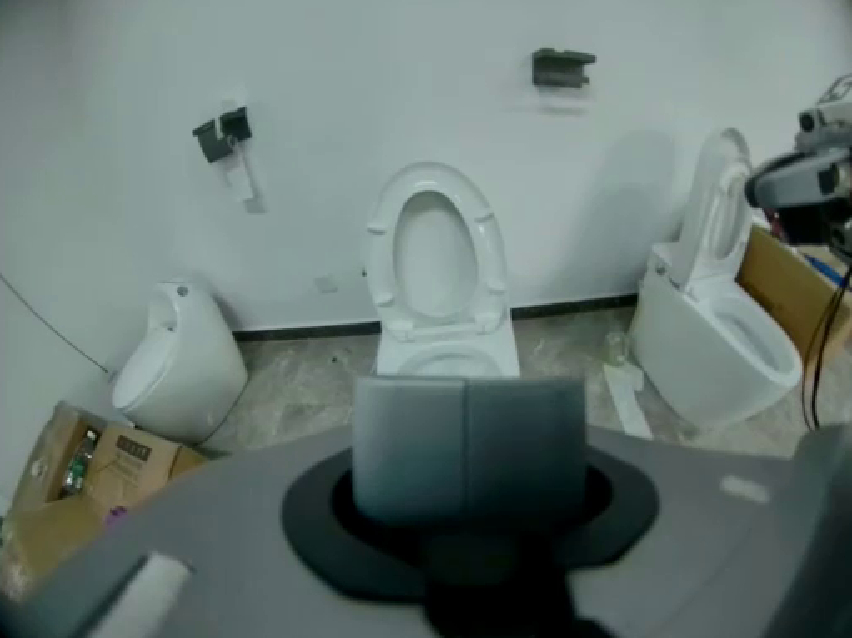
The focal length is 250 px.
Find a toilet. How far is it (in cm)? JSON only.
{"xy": [434, 265], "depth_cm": 64.8}
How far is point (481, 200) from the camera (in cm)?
54.3
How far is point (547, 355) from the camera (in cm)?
105.1
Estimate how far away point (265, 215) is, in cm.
80.4
